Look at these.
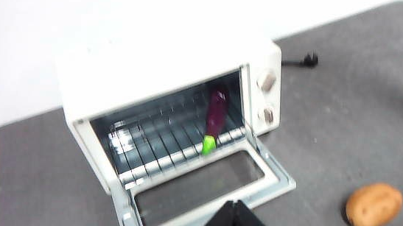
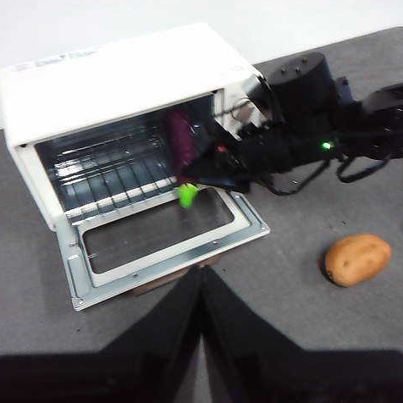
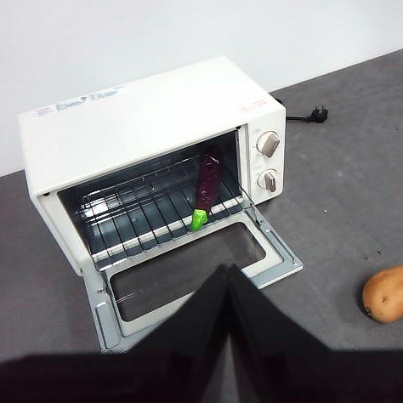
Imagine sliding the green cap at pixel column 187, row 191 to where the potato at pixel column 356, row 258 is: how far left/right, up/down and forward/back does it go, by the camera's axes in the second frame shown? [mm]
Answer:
right by 228 mm / down by 92 mm / back by 45 mm
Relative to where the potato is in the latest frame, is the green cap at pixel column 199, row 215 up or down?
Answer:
up
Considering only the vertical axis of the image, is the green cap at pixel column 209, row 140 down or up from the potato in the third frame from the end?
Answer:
up
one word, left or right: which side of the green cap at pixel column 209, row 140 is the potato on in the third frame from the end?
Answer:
right
